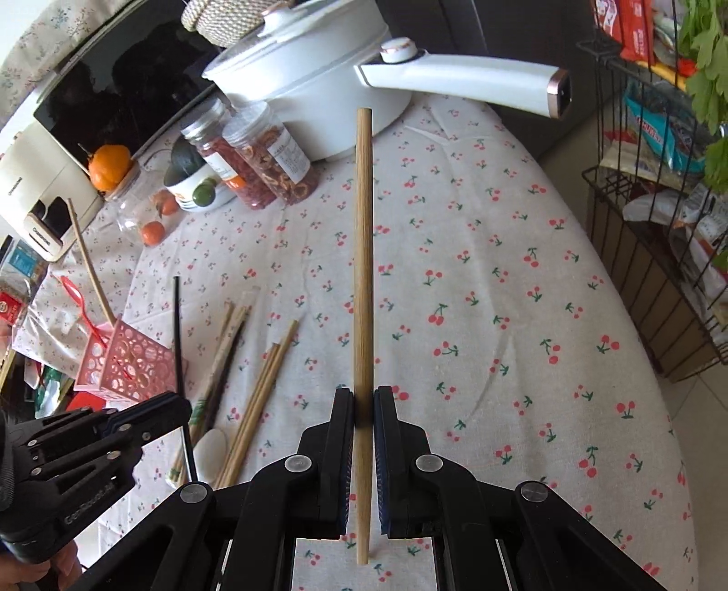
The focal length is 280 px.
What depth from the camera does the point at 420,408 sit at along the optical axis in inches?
8.55

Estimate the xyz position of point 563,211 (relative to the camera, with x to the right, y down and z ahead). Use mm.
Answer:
(167, -80, 242)

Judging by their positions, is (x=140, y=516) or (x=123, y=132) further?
(x=123, y=132)

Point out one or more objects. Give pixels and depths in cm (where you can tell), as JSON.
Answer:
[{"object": "white spoon", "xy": [210, 449], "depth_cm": 25.8}, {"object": "bamboo chopstick", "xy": [364, 255]}]

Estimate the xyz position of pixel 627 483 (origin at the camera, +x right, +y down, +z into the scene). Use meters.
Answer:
(0.154, 0.105, 0.132)

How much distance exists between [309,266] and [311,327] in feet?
0.223

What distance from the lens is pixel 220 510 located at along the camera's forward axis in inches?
2.54

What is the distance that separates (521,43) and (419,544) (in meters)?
0.680

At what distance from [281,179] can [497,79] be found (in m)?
0.248

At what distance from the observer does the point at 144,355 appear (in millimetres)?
279

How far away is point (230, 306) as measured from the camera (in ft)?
1.107

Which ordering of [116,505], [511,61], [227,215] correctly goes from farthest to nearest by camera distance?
[227,215] → [116,505] → [511,61]

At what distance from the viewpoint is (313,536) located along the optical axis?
66 millimetres

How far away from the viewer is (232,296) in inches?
13.74

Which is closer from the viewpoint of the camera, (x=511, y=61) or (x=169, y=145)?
(x=511, y=61)

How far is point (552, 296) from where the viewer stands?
21.3 centimetres

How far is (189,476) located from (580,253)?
1.264ft

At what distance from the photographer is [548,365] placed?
0.193 m
